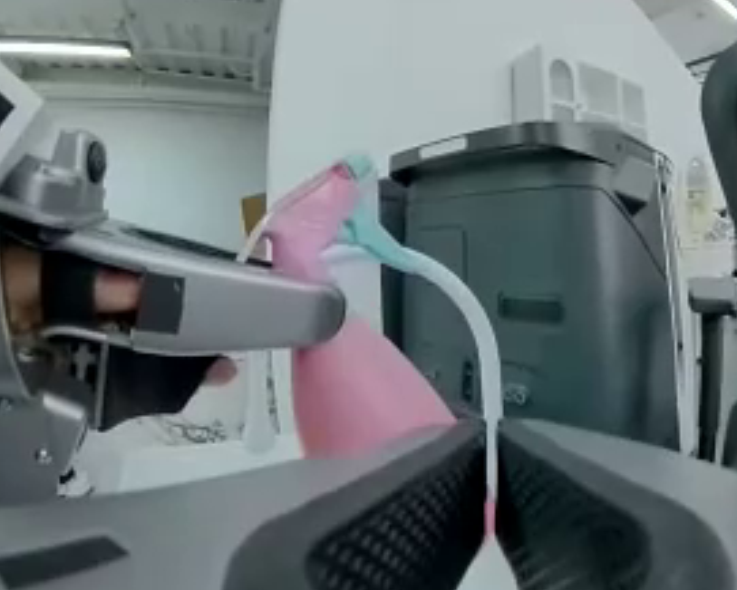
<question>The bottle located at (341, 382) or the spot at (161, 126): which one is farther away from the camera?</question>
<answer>the spot at (161, 126)</answer>
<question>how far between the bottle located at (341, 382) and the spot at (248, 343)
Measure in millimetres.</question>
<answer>38 mm</answer>
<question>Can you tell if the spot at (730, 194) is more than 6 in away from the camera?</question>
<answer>yes</answer>
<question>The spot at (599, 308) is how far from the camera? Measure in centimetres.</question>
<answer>58.9 cm</answer>
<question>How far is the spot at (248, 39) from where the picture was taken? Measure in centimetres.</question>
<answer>280.5 cm</answer>
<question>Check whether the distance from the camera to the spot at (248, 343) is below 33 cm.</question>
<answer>yes</answer>
